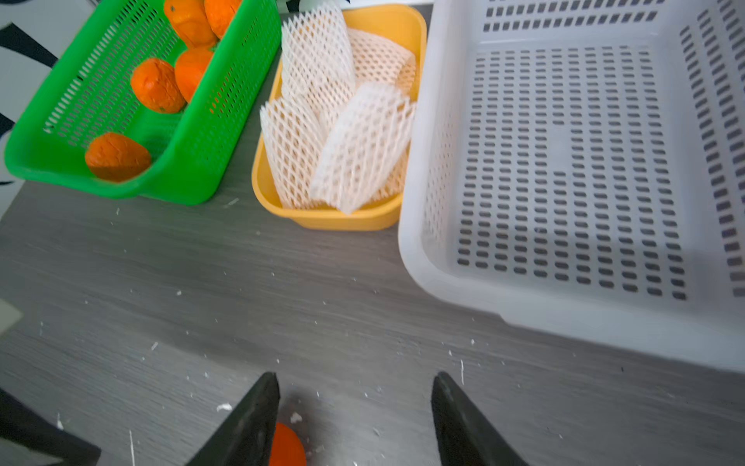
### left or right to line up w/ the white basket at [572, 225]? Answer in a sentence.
The lateral correction needed for the white basket at [572, 225] is to the right.

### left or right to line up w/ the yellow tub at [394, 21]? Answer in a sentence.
The lateral correction needed for the yellow tub at [394, 21] is to the right.

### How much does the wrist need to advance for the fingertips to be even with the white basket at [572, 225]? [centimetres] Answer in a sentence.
To be level with the white basket at [572, 225], the gripper must still advance 15.3 cm.

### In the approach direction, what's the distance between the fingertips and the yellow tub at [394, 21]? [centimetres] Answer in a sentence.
In the gripper's forward direction, the gap from the tips to the yellow tub at [394, 21] measures 30.6 cm.

